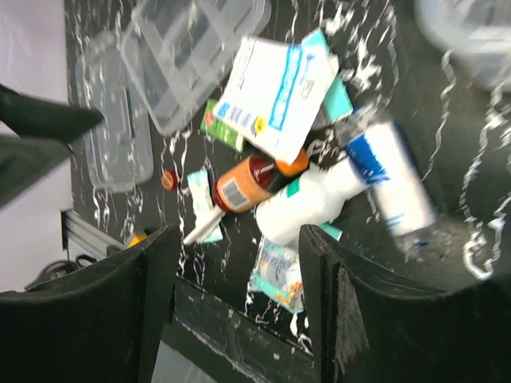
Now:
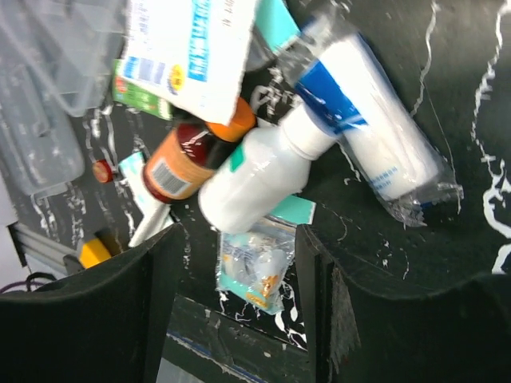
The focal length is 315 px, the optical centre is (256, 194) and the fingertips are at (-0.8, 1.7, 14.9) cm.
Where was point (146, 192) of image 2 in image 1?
[206, 202]
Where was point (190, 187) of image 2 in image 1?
[249, 203]
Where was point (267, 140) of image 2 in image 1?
[317, 180]
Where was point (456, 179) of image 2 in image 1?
[448, 228]
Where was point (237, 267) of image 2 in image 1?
[270, 273]
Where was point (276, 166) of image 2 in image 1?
[321, 199]
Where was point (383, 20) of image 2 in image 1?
[410, 115]
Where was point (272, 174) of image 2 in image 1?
[317, 204]
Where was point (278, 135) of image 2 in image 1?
[326, 177]
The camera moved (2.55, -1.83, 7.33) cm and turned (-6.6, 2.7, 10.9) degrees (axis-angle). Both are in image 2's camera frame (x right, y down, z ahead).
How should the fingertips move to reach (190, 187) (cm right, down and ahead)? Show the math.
Same point in image 1: (249, 203)
Lens distortion: small
Without the rotation = (249, 203) rotated by (6.6, -2.7, -10.9) degrees = (233, 169)
Shift in x = 233 - 190 = 43 px
Pixels from centre = 233 - 256 = -23 px
Depth = (focal length × move right - pixels from centre × move ahead) / shift = (315 × 2.55 - (-23) × 7.33) / 43 = (803.25 - (-168.59)) / 43 = 971.84 / 43 = 22.6 cm
Right of the camera = (x - centre x) × depth / focal length = (190 - 256) × 22.6 / 315 = -4.7 cm
Down from the camera = (y - centre y) × depth / focal length = (187 - 194) × 22.6 / 315 = -0.5 cm
From the fingertips = (right, down, depth) - fingertips = (-4.7, -0.5, 22.6) - (-0.8, 1.7, 14.9) = (-3.9, -2.2, 7.7) cm
Between the fingers? no
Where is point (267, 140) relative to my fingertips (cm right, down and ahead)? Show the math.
Same point in image 1: (317, 180)
Lens distortion: small
Without the rotation = (317, 180) rotated by (6.6, -2.7, -10.9) degrees = (295, 134)
Shift in x = 295 - 267 = 28 px
Pixels from centre = 295 - 256 = 39 px
Depth = (focal length × move right - pixels from centre × move ahead) / shift = (315 × 2.55 - 39 × 7.33) / 28 = (803.25 - 285.87) / 28 = 517.38 / 28 = 18.5 cm
Right of the camera = (x - centre x) × depth / focal length = (267 - 256) × 18.5 / 315 = 0.6 cm
Down from the camera = (y - centre y) × depth / focal length = (140 - 194) × 18.5 / 315 = -3.2 cm
From the fingertips = (right, down, depth) - fingertips = (0.6, -3.2, 18.5) - (-0.8, 1.7, 14.9) = (1.4, -4.9, 3.6) cm
Between the fingers? no
